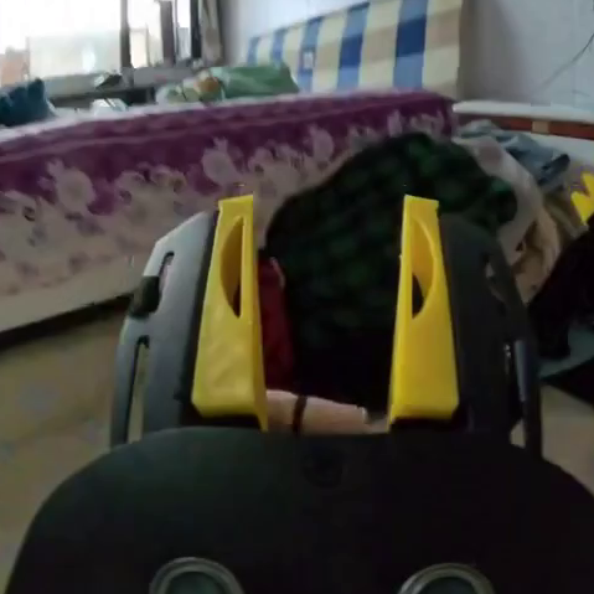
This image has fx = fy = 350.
Prompt: Out of point column 91, row 337 and point column 150, row 53, which one is the farther away?
Response: Point column 150, row 53

Prompt: Depth of point column 87, row 261 from the viewer?
Response: 823 mm

Prompt: Point column 438, row 82 is it farther from camera than point column 98, row 273? Answer yes or no.
Response: Yes

Prompt: Checking: how far is point column 98, row 321 from my camera right now?
Response: 1018 mm

Prompt: What's the 3D distance point column 98, row 273 to point column 87, row 261?
Response: 45 mm

Prompt: Is the separation between point column 521, row 41 and the camera under 500 mm? Answer yes or no.
Response: No

